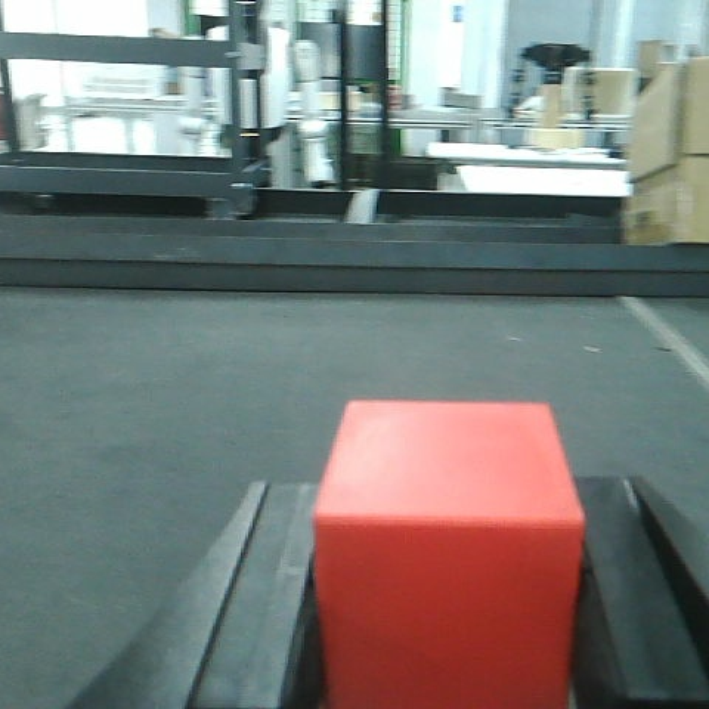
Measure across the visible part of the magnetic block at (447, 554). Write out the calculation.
Real span ≈ 3.3 cm
Opposite edges: (315, 554), (584, 554)
Span in the image = 584 - 315 = 269 px
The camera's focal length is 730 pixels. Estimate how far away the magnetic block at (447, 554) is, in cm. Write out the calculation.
Depth = focal length · real span / span in the image = 730 · 3.3 / 269 = 9.0 cm
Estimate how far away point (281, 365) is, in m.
0.823
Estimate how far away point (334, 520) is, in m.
0.086
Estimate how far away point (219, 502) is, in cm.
57.8
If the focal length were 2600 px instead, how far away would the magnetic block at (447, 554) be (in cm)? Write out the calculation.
Depth = focal length · real span / span in the image = 2600 · 3.3 / 269 = 31.9 cm
